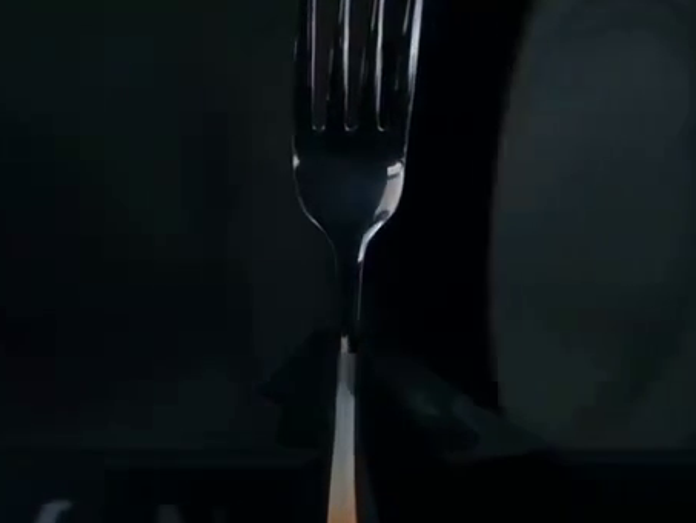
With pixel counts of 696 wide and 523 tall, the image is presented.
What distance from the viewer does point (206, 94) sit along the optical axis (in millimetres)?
120

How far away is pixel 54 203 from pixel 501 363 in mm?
175

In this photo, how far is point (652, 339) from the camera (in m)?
0.268

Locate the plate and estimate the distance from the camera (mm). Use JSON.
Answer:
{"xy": [641, 219], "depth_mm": 251}

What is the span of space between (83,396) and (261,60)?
3.69 inches

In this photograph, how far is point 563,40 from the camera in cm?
20.1

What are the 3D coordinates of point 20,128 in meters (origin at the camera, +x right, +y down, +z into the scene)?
(-0.067, -0.027, 0.096)

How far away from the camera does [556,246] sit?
0.738 feet

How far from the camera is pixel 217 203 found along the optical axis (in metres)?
0.126

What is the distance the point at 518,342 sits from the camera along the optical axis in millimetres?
217

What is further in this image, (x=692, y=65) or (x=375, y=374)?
(x=692, y=65)

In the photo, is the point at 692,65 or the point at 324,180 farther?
the point at 692,65

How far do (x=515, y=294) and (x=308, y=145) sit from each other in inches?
5.25

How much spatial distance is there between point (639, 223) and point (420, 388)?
21.9cm

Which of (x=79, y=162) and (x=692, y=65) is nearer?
(x=79, y=162)

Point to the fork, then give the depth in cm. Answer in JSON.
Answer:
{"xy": [351, 171], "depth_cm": 11.4}

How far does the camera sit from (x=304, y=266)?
0.467ft

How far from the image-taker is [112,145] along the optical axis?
0.108 meters

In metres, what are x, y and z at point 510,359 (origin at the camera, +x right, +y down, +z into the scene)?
(0.068, 0.041, 0.215)
